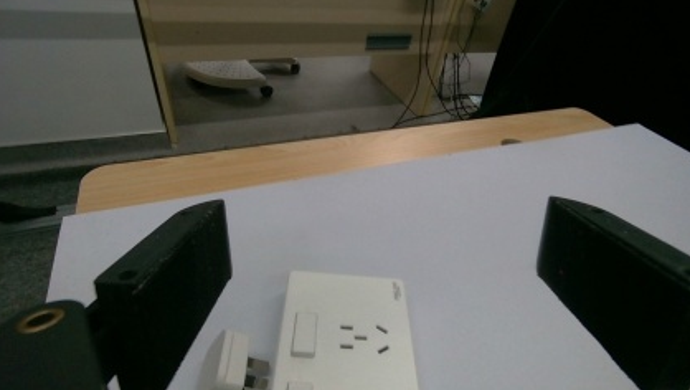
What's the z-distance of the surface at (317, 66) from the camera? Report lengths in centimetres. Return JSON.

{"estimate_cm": 210.8}

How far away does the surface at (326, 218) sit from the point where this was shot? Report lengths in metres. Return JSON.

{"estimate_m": 0.340}

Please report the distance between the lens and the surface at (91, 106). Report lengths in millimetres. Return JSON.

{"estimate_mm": 1213}

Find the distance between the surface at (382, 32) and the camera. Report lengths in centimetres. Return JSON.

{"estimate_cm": 146.4}

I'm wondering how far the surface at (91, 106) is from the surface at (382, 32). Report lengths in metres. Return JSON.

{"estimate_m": 1.110}

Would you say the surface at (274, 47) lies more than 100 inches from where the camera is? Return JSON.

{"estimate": false}

